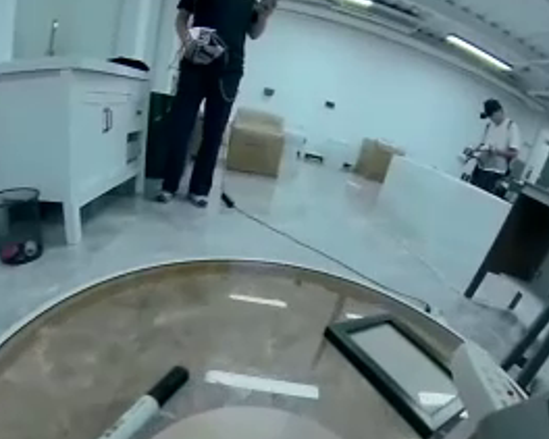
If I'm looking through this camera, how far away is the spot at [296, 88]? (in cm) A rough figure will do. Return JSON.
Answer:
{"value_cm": 566}
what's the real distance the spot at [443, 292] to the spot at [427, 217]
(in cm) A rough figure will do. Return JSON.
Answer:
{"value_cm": 123}
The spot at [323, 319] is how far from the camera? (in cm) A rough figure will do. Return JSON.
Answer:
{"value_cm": 46}
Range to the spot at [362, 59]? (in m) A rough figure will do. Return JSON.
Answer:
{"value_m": 5.44}
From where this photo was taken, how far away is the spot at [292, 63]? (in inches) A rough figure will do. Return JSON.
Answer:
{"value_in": 217}
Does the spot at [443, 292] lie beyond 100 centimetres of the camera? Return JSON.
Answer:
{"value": true}
